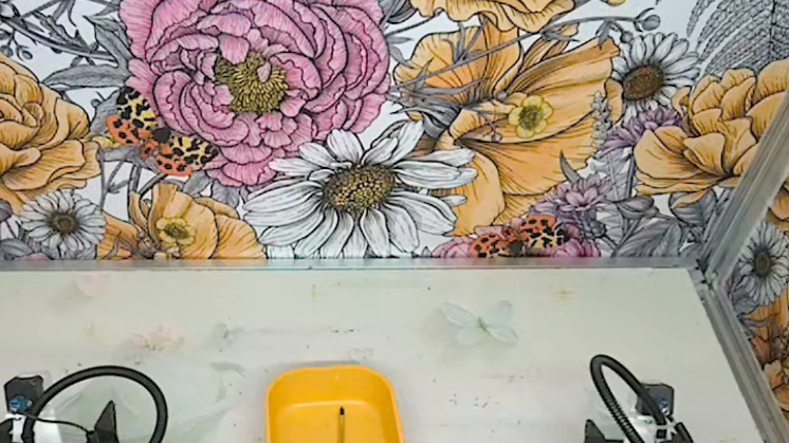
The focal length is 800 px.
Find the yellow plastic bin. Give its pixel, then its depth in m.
(301, 412), 1.053 m
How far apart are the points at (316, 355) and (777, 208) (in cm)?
68.1
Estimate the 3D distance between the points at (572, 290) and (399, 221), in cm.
28.4
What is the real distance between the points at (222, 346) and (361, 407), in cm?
22.3
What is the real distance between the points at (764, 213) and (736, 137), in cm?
12.9
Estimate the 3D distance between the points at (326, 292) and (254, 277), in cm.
12.3
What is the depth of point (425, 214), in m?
1.213
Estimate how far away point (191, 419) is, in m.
1.066
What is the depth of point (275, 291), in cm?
123.3
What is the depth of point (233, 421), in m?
1.063
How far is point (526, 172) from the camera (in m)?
1.154
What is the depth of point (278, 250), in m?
1.268
